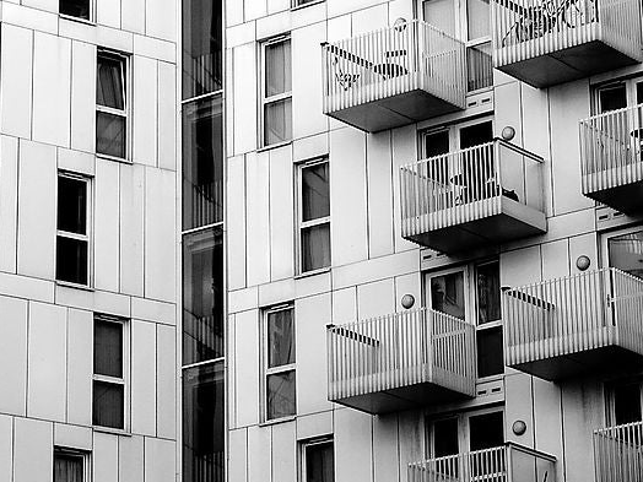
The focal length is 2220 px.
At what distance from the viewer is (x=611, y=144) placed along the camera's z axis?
4028cm

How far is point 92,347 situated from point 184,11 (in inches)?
331

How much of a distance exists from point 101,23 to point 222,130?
355 cm

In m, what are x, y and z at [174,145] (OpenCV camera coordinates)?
(-3.25, -2.12, 49.08)

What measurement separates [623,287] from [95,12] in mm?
14725

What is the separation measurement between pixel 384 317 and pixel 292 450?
12.2 feet

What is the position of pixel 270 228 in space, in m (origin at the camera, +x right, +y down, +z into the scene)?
(-1.06, -0.26, 46.15)

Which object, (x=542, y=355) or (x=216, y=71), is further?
(x=216, y=71)

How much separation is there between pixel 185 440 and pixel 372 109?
850 centimetres

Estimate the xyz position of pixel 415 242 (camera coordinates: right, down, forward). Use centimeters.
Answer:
(182, 2, 4314)

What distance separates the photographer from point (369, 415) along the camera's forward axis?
4345cm

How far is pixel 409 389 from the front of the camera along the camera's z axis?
41855mm

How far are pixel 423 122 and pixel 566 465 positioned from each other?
791cm

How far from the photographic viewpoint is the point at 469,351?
4220 centimetres

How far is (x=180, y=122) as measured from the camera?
49.3 m

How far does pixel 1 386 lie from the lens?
44.8 metres

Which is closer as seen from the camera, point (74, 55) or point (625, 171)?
point (625, 171)

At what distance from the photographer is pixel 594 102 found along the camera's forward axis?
42.3 meters

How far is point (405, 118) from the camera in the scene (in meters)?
44.5

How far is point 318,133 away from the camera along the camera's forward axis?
4581 cm
